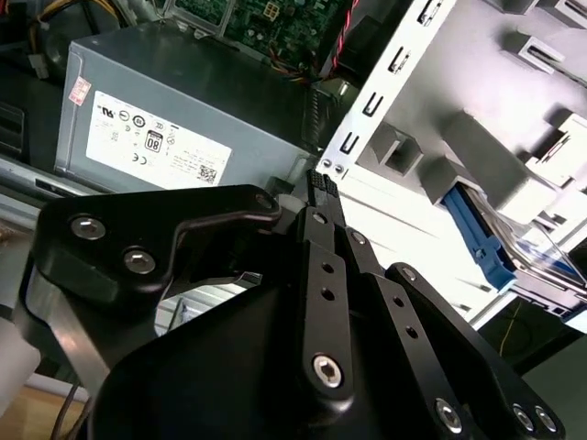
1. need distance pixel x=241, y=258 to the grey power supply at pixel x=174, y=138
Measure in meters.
0.121
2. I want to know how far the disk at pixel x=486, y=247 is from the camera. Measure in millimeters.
269
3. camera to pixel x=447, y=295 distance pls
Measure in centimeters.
47.3
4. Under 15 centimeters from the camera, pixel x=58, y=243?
yep
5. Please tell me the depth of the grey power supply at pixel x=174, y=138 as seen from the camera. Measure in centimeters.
20.4
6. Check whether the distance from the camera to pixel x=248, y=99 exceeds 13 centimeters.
yep
